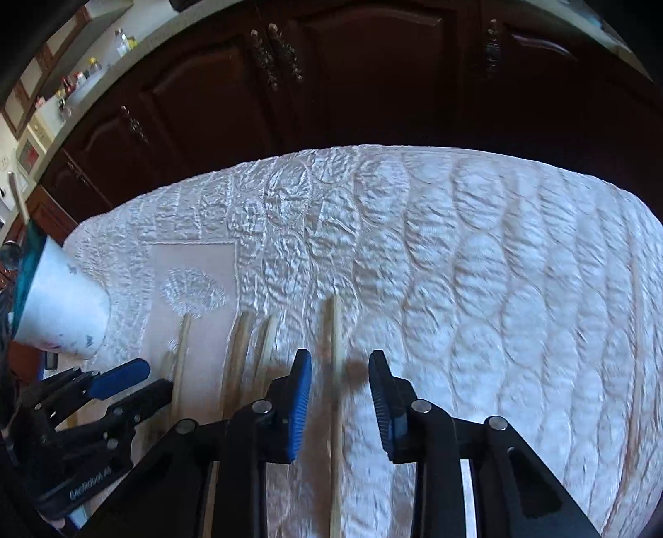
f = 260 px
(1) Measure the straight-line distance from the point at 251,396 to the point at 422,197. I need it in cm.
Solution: roughly 14.8 centimetres
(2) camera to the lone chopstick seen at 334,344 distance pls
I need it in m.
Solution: I'd estimate 0.139 metres.
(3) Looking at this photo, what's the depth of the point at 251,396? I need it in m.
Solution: It's about 0.136 metres away.
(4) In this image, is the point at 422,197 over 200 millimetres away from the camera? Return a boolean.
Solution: False
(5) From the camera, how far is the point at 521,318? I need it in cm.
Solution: About 11.2 centimetres.
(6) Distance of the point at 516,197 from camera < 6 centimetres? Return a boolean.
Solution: False
